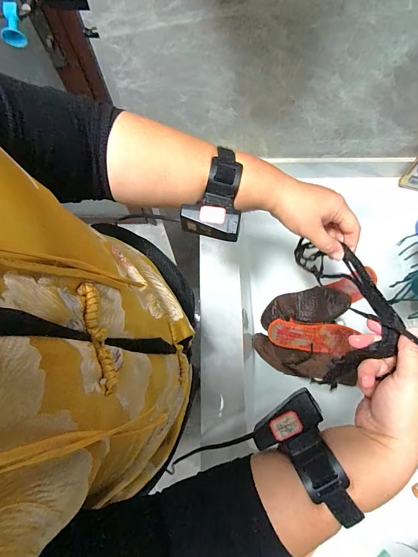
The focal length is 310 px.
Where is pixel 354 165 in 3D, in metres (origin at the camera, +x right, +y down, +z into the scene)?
(0.290, -0.224, 0.625)

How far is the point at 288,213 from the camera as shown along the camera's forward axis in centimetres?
37.5

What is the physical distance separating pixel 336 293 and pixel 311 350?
0.146m

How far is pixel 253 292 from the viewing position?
2.263 feet

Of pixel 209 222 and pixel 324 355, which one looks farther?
pixel 324 355

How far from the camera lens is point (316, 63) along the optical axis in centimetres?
44.4

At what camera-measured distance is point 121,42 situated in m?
0.414

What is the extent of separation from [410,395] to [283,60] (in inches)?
17.43

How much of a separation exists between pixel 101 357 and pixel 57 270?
2.79 inches

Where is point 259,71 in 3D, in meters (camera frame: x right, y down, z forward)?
(0.072, -0.291, 0.452)

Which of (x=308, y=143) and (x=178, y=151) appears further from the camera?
(x=308, y=143)

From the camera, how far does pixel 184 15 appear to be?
38.4cm

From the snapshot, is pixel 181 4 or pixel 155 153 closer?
pixel 155 153

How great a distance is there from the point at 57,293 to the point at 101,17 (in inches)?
14.37

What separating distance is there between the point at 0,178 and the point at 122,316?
134 mm

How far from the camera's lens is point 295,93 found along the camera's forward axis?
48.8 centimetres

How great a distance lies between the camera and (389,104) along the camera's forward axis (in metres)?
0.503

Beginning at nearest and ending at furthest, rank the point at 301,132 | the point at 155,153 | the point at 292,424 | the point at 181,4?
the point at 292,424, the point at 155,153, the point at 181,4, the point at 301,132

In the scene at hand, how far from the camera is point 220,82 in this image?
0.466 m

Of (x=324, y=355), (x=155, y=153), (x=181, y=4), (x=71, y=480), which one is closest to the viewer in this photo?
(x=71, y=480)

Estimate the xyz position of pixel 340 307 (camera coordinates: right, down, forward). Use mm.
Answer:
(303, 69, 706)

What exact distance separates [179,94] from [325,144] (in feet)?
0.937

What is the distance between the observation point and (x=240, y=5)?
37.8 centimetres
